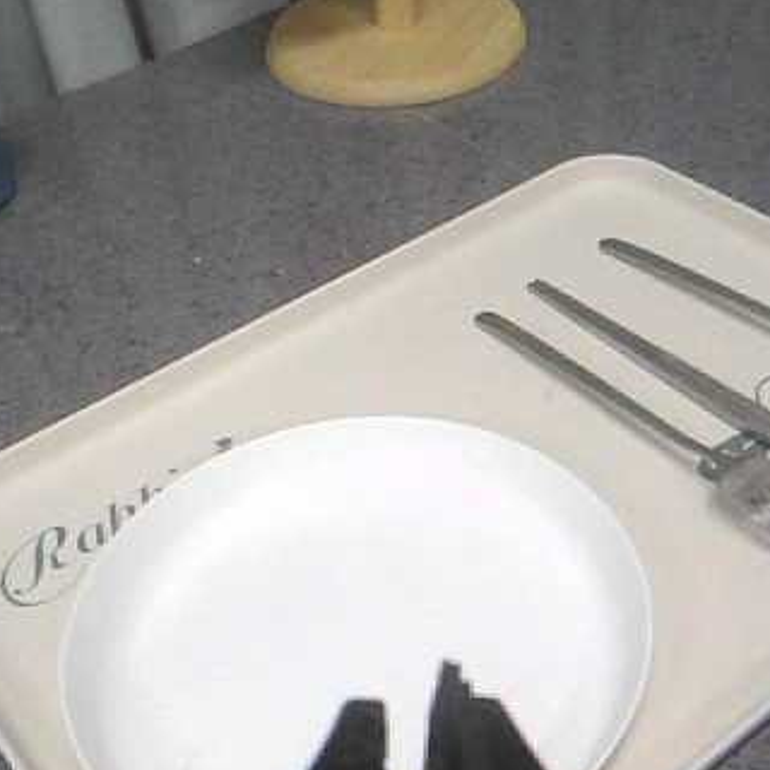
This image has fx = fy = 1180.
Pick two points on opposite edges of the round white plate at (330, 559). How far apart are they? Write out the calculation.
Physical size ≈ 17.9 cm
Opposite edges: (66, 636), (648, 650)
Apparent size = √((648 - 66)² + (650 - 636)²) = 582 px
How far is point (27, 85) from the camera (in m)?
0.682
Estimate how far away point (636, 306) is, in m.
0.494
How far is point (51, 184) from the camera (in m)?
0.611
